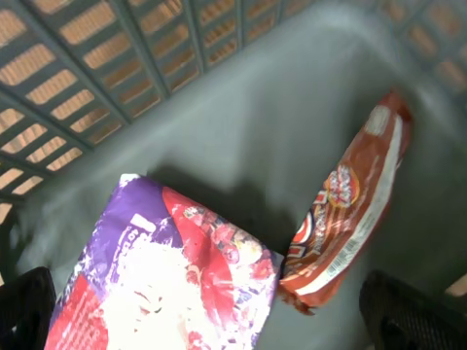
Comparing the red packet at (x=350, y=228) with the purple packet at (x=164, y=277), the fingertips are nearer to the purple packet.
The horizontal offset in the image from the tool tip to the basket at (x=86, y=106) is 76 mm left.
In the gripper's camera frame, the direction toward the basket is up.
In the pointing direction, the distance still to close between the jaws and the basket is 129 mm.
